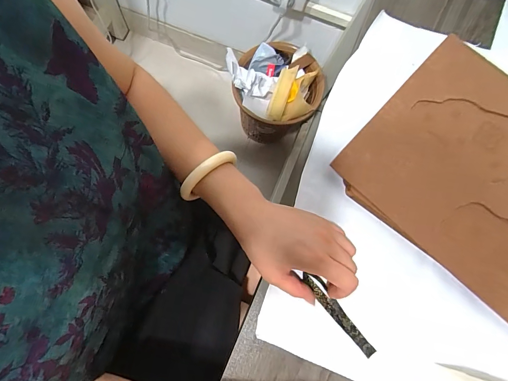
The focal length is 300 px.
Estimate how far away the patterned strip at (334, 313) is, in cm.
34.4
